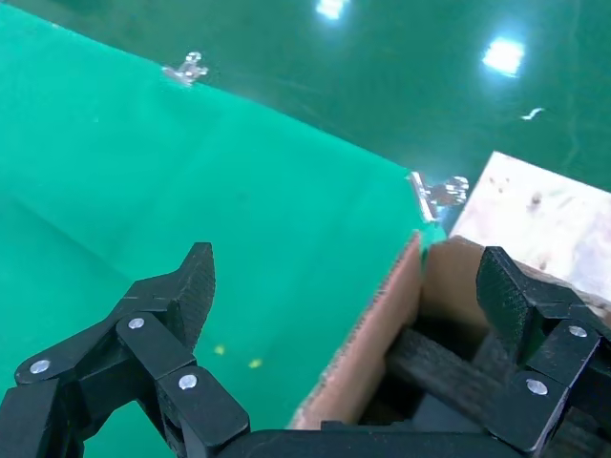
Input: By what amount is the spot at pixel (262, 22) deeper than the spot at pixel (429, 133)?
a. 12.2 cm b. 5.6 cm c. 17.9 cm d. 8.3 cm
Output: c
Input: Which has the lower depth value, the spot at pixel (307, 365) or the spot at pixel (263, 115)?
a. the spot at pixel (307, 365) b. the spot at pixel (263, 115)
Output: a
Input: Nearer to camera: the spot at pixel (142, 156), or the spot at pixel (360, 253)?
a. the spot at pixel (142, 156) b. the spot at pixel (360, 253)
Output: b
Input: Please tell me the depth of the spot at pixel (405, 347) as seen from the camera.
a. 70.4 cm b. 25.8 cm c. 42.6 cm d. 15.6 cm
Output: c
Input: If you measured straight from the spot at pixel (307, 365) to the spot at pixel (262, 22) with a ruler, what would you get?
a. 136.0 cm b. 62.0 cm
Output: b
Input: What is the distance between the spot at pixel (360, 253) and the spot at pixel (405, 347), measured point to point?
a. 16.9 cm b. 29.1 cm c. 9.9 cm
Output: a
